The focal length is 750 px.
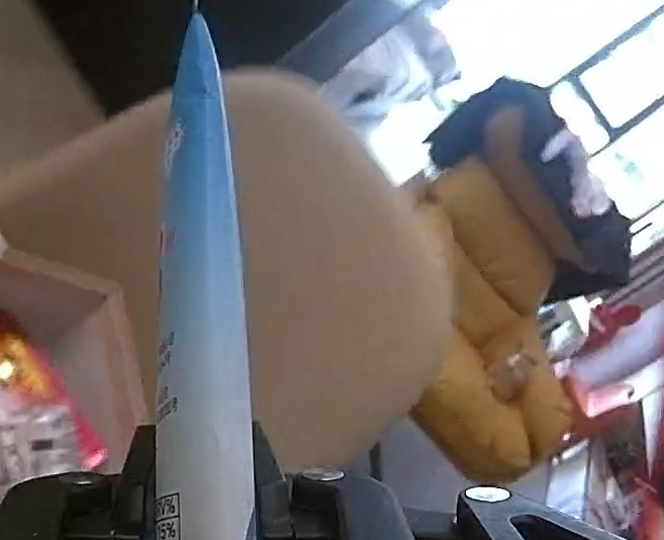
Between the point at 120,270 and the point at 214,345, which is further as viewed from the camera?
the point at 120,270

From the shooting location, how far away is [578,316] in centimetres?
364.1

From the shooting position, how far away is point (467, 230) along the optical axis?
220.2 centimetres

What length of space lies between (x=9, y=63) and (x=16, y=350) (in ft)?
6.069

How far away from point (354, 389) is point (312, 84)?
1.698 meters

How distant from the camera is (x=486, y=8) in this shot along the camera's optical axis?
174.01 inches

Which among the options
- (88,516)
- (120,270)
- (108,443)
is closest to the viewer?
(88,516)

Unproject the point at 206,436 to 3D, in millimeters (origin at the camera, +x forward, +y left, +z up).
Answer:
(112, 19, -25)

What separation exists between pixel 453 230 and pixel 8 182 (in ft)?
5.272

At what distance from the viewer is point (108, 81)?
2106 mm

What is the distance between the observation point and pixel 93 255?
70.7 cm

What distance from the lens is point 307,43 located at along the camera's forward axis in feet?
6.348

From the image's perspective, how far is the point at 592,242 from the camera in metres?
2.313

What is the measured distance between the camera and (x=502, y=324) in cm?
227.0

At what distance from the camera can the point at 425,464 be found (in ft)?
8.711

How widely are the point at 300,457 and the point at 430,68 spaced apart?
383.4 centimetres

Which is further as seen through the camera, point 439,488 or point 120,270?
point 439,488

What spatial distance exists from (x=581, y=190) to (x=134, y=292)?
1807 millimetres

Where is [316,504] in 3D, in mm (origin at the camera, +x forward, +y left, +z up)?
(107, 1, -34)

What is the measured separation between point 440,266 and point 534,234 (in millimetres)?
1652

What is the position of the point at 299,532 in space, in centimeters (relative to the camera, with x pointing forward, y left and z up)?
(10.1, 0.4, -3.6)

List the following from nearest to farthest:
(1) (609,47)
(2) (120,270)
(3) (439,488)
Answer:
1. (2) (120,270)
2. (3) (439,488)
3. (1) (609,47)

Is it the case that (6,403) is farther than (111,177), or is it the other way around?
(111,177)
